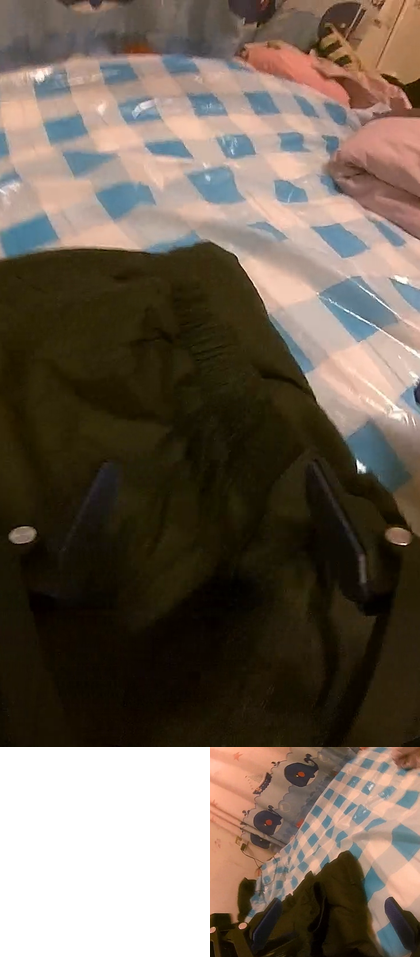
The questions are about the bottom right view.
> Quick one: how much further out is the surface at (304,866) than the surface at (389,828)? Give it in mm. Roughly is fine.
358 mm
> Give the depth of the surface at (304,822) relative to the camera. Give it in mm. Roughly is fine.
719 mm
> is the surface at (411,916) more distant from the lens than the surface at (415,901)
Nope
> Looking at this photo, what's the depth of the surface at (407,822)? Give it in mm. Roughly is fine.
190 mm
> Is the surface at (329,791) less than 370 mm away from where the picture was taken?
Nope
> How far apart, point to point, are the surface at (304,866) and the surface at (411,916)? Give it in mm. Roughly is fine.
537 mm
